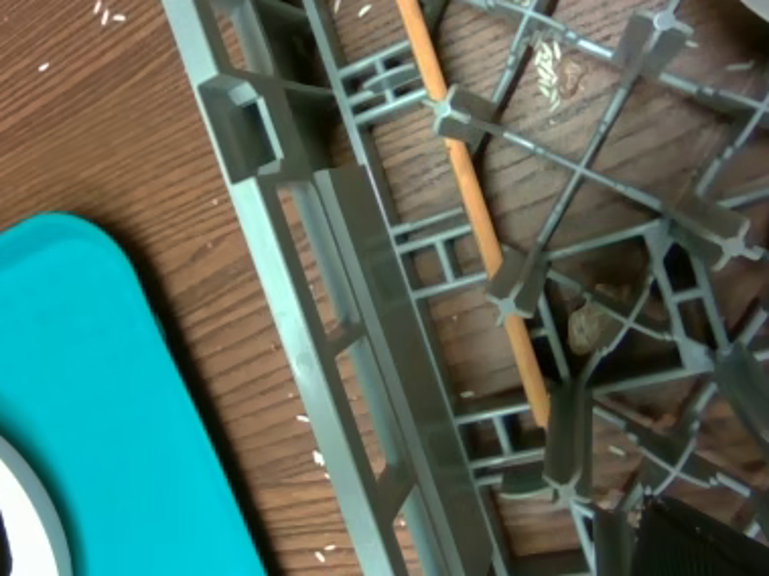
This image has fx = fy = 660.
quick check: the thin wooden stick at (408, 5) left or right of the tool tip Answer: right
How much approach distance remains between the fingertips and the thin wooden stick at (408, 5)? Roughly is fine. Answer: 18 cm
